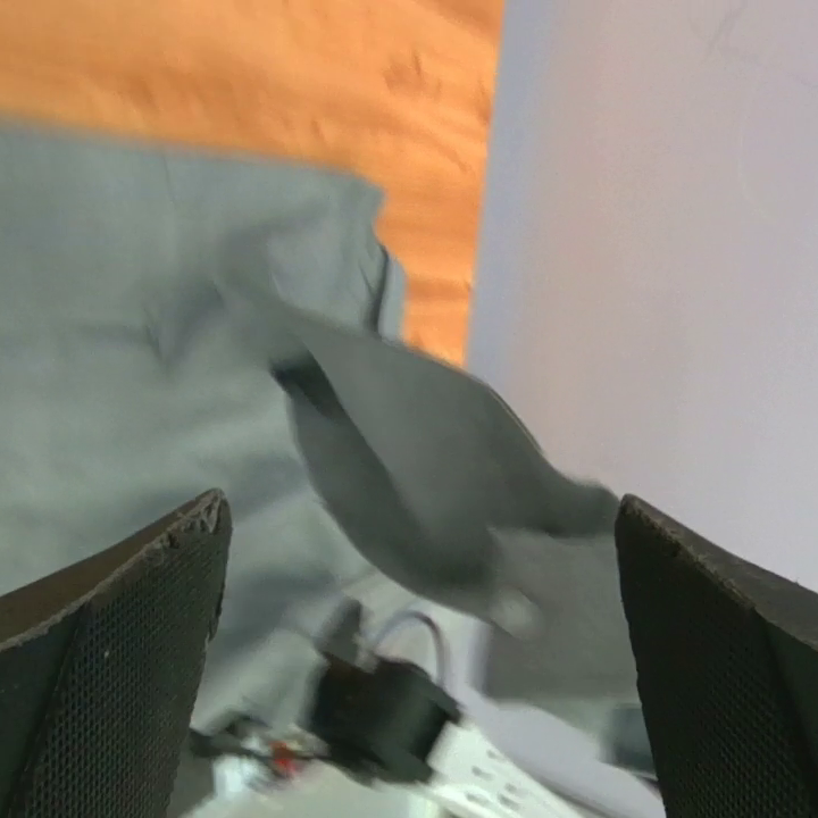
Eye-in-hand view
range to the grey cloth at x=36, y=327 from gripper tips: 30.3 cm
